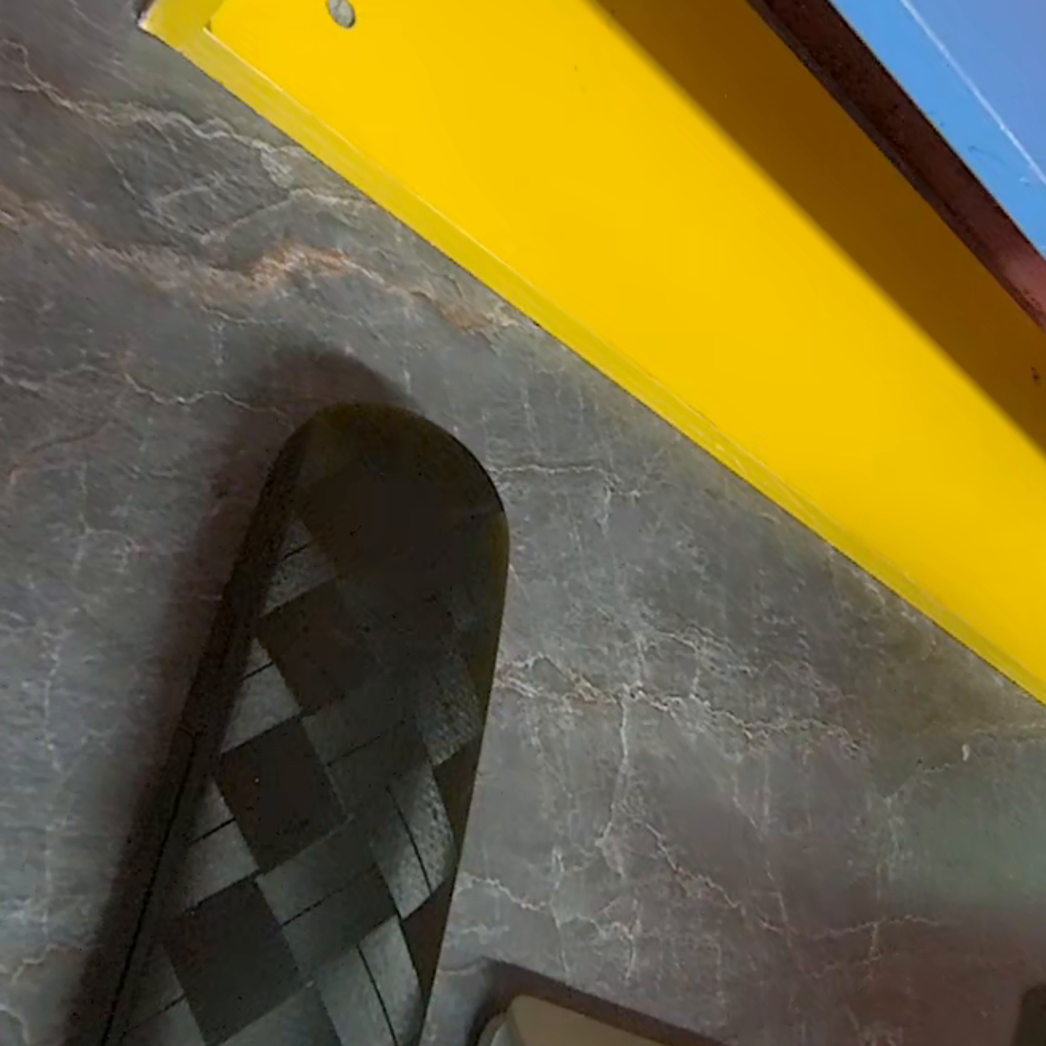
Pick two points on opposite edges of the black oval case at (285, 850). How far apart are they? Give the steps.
Physical span ≈ 5.8 cm
Edges: (169, 816), (449, 898)
Span in pixels = √((449 - 169)² + (898 - 816)²) = 292 px
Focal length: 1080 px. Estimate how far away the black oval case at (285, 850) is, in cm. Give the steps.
Depth = focal length × physical span / span in pixels = 1080 × 5.8 / 292 = 21.5 cm
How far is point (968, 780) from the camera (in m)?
0.449
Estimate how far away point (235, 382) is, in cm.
26.1
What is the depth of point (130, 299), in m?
0.248
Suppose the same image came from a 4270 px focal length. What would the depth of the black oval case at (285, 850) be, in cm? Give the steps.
Depth = focal length × physical span / span in pixels = 4270 × 5.8 / 292 = 84.8 cm
